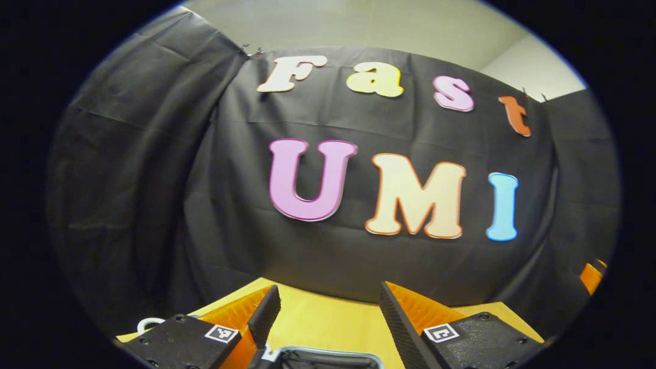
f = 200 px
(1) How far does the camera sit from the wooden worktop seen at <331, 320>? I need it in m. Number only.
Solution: 0.452
